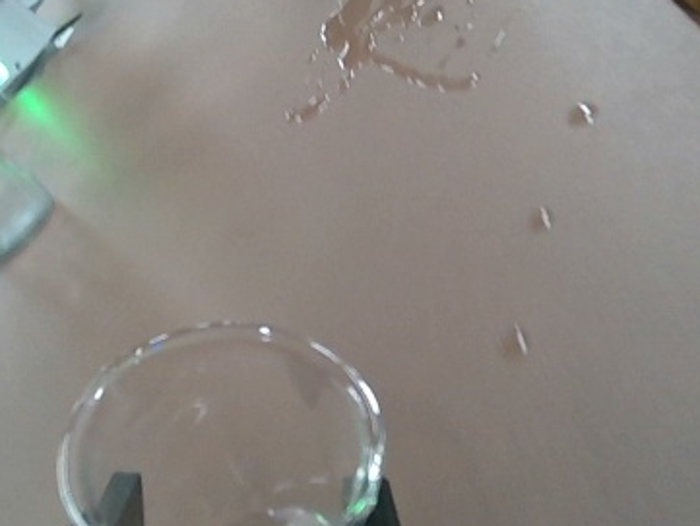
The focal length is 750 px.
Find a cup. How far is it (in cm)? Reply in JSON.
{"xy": [247, 429], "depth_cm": 16.7}
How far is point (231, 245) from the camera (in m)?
0.372
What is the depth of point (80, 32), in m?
1.023
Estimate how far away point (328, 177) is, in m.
0.359
